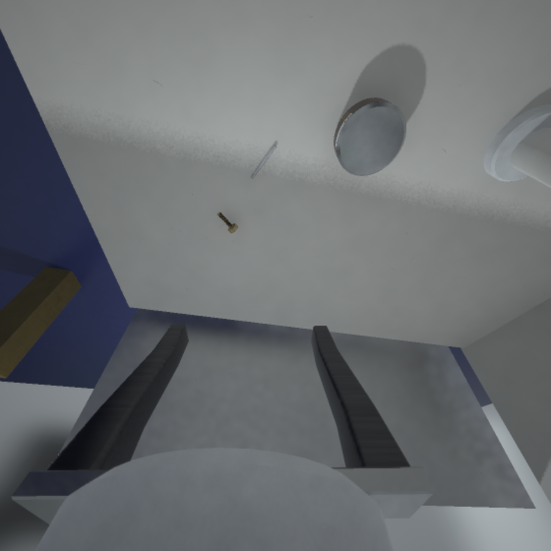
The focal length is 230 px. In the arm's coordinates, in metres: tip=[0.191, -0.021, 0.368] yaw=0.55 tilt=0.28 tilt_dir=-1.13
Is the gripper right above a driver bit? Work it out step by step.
Driver bit: pixel (263, 161)
Spot straight below the gripper: (270, 152)
Offset right in the image: about -0.011 m
Offset up in the image: about -0.014 m
Image right, in the arm's axes = (cos(yaw), sin(yaw)) = (cos(0.55), sin(0.55)) = (0.853, 0.523)
Image up, in the arm's axes = (-sin(yaw), cos(yaw)) = (-0.523, 0.853)
Move = offset right * image right + offset up * image up = -0.011 * (0.853, 0.523) + (-0.014) * (-0.523, 0.853) = (-0.002, -0.018) m
New position = tip + move = (0.191, -0.021) + (-0.002, -0.018) = (0.189, -0.039) m
Length of the move = sqrt((-0.002)^2 + (-0.018)^2) = 0.018 m
Lined up (within 0.02 m)? 0.018 < 0.02, so yes
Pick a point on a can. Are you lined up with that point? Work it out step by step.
Can: pixel (369, 136)
Spot straight below the gripper: (270, 152)
Offset right in the image: about 0.124 m
Offset up in the image: about 0.032 m
Image right, in the arm's axes = (cos(yaw), sin(yaw)) = (cos(0.55), sin(0.55)) = (0.853, 0.523)
Image up, in the arm's axes = (-sin(yaw), cos(yaw)) = (-0.523, 0.853)
Move = offset right * image right + offset up * image up = 0.124 * (0.853, 0.523) + 0.032 * (-0.523, 0.853) = (0.089, 0.092) m
New position = tip + move = (0.191, -0.021) + (0.089, 0.092) = (0.280, 0.071) m
Length of the move = sqrt(0.089^2 + 0.092^2) = 0.128 m
Lined up (within 0.02 m)? 0.128 >= 0.02, so no
